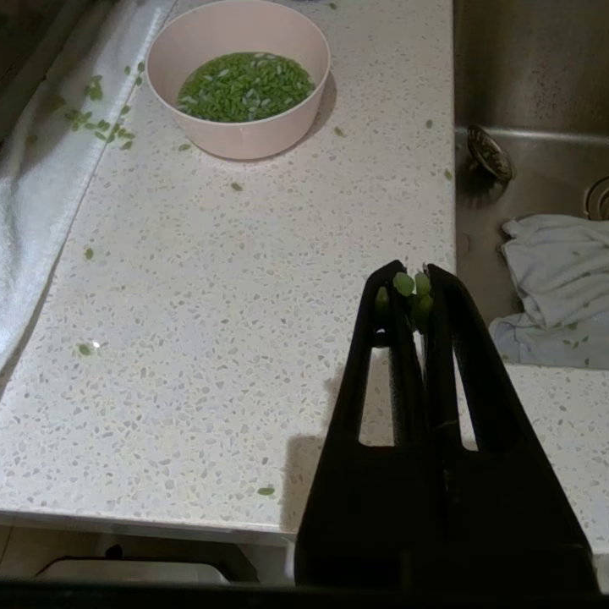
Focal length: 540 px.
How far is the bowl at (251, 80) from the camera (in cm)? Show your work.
Real size: about 12.4 cm
Opposite edges: (150, 47), (319, 103)
Size in the image = sqrt((319 - 150)^2 + (103 - 47)^2) = 178 px
Depth = focal length * real size / size in the image = 540 * 12.4 / 178 = 37.6 cm
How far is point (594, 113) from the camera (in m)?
0.648
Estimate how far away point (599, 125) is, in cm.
66.2
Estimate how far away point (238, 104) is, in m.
0.381
